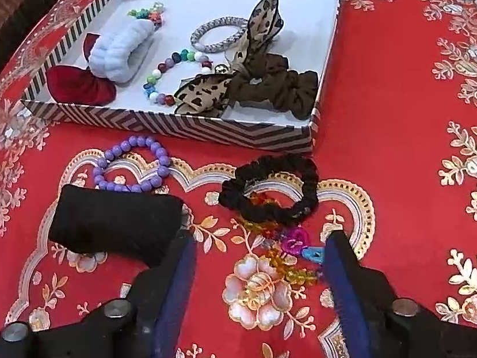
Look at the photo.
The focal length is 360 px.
Cutting the print down the middle and keeping only the left piece, would you still have most of the white scrunchie at (118, 54)?
(a) no (b) yes
b
Trimming the image upward from its lower edge, which of the black scrunchie at (233, 197) or the white scrunchie at (118, 54) is the last to be trimmed off?
(a) the white scrunchie (b) the black scrunchie
a
If motion from the black scrunchie at (233, 197)'s position to the white scrunchie at (118, 54)'s position continued one more equal step, would it end up to the left or right of the white scrunchie at (118, 54)?
(a) left (b) right
a
